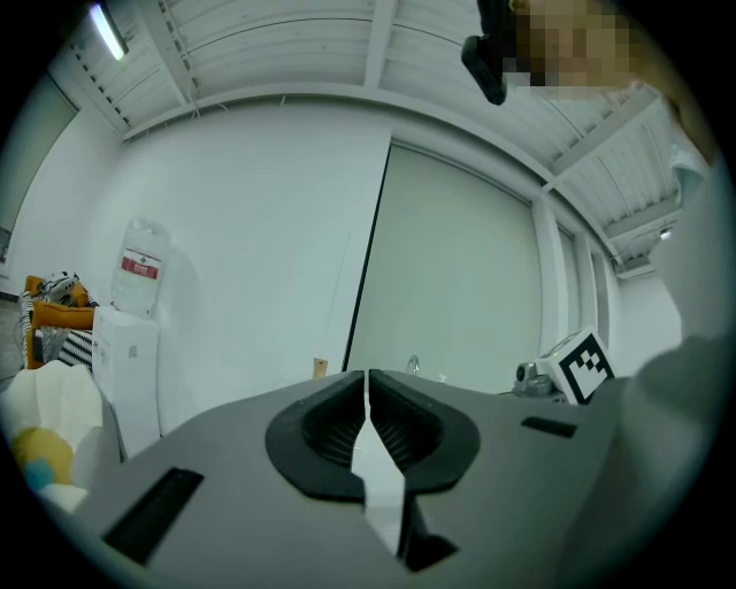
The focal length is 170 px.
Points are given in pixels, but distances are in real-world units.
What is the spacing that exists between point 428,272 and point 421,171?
0.812m

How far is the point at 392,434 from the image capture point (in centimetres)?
8.3

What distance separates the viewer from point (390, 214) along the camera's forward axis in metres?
1.017

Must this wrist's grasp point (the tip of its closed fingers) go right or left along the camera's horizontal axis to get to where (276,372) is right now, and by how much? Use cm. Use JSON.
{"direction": "left", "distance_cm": 39.2}

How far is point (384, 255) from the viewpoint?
3.144 feet

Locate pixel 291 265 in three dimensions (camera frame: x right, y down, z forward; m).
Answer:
(-0.342, -0.119, 0.730)

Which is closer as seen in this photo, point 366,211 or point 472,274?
point 366,211

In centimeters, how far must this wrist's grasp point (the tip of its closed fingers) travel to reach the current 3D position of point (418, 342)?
84.9

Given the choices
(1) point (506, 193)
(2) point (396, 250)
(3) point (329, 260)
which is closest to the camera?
(3) point (329, 260)

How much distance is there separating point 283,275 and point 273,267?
0.214 ft

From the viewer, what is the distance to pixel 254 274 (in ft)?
2.297

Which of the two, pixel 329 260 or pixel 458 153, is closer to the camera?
pixel 329 260

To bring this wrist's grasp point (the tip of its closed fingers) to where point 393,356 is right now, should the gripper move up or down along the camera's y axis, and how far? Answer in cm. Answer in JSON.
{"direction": "down", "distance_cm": 27.9}

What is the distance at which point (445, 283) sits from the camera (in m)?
0.975

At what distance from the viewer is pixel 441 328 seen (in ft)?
3.015

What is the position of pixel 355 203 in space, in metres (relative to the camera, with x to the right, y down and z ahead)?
(-0.064, -0.456, 0.829)

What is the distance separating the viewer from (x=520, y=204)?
1.261 meters

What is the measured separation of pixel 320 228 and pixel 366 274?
333mm

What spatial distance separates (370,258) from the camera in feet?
3.104

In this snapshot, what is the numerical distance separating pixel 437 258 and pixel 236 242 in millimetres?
1106

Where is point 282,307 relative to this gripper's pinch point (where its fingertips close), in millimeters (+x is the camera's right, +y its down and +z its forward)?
(-374, 14, 581)

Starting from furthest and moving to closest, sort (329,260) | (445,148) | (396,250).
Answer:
1. (445,148)
2. (396,250)
3. (329,260)

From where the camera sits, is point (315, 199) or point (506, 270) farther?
point (506, 270)

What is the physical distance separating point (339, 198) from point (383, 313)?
64.0 cm

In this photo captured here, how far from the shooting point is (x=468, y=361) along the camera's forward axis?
904mm

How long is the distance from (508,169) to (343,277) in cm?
170.9

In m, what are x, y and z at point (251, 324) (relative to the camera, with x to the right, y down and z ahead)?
(-0.505, 0.143, 0.659)
